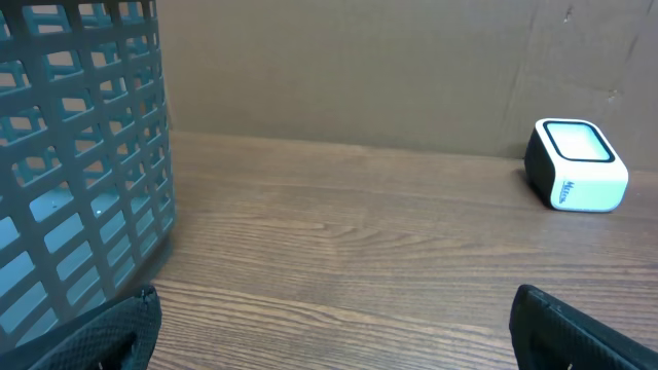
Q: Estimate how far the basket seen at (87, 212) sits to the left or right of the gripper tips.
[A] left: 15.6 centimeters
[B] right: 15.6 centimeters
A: A
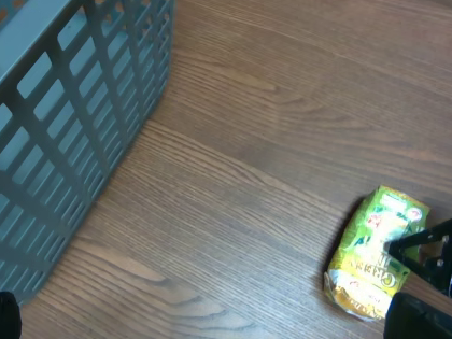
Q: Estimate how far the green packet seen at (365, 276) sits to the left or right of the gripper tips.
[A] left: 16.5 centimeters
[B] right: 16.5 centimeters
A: B
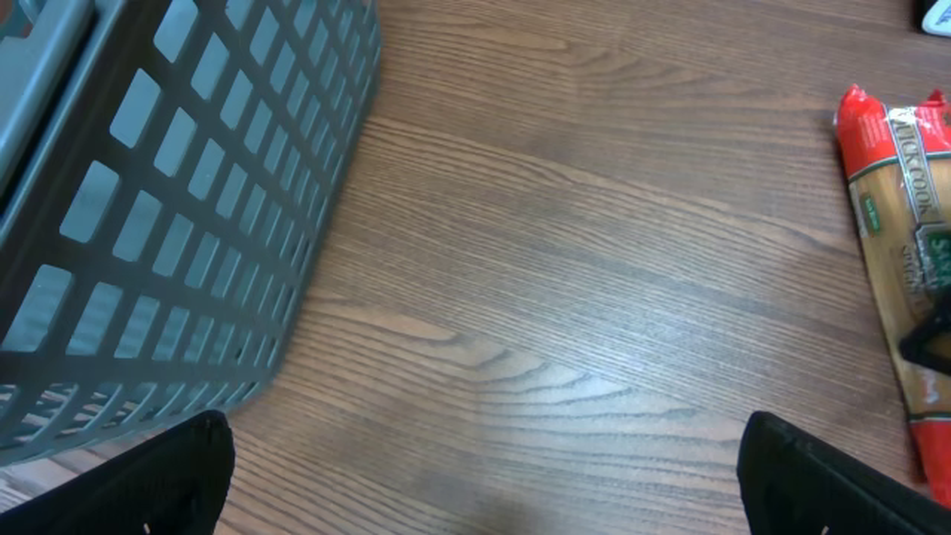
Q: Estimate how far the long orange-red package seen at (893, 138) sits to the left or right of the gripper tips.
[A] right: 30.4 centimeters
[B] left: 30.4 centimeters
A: A
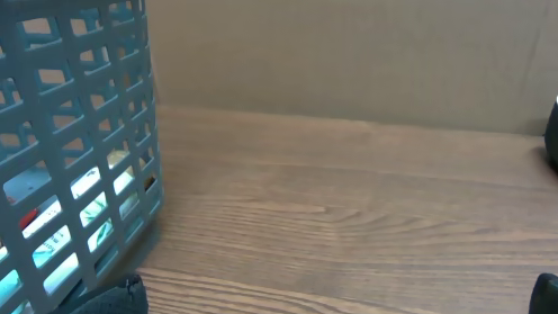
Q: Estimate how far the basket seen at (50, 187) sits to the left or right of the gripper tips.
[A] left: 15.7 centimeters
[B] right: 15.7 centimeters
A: A
